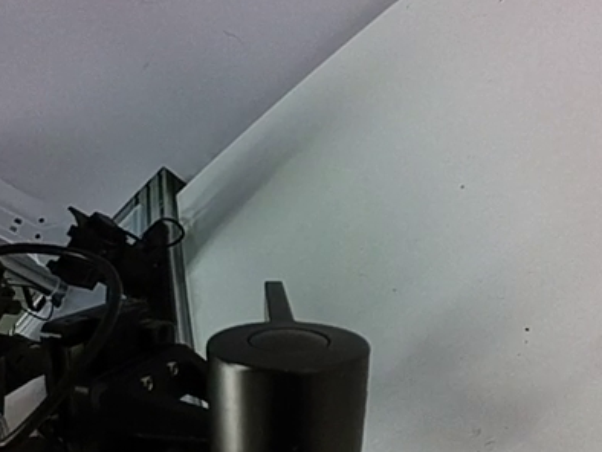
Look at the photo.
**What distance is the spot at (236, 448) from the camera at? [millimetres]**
That's 85 millimetres.

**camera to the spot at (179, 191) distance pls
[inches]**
Close to 31.0 inches.

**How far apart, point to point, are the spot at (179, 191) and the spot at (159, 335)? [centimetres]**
The distance is about 57.2 centimetres.

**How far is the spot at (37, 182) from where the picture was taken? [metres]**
Estimated at 0.742 metres.

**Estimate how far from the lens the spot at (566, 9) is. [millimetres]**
Close to 462 millimetres.

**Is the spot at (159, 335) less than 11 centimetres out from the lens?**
no

